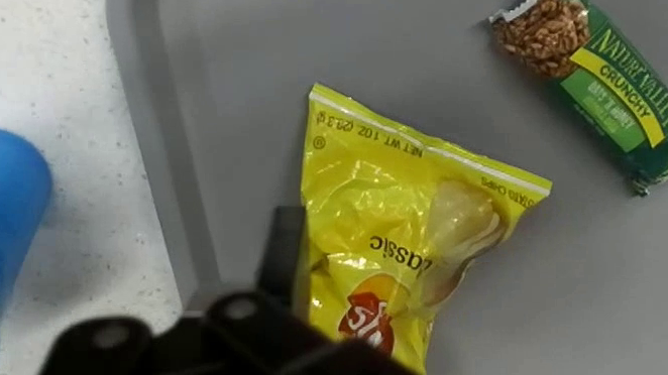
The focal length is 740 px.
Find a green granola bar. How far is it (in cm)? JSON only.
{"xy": [557, 32], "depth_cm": 33.9}
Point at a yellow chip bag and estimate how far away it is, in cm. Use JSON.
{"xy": [414, 204], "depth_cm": 34.5}
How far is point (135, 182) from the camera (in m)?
0.38
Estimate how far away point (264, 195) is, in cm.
38.8
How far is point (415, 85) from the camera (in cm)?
36.9
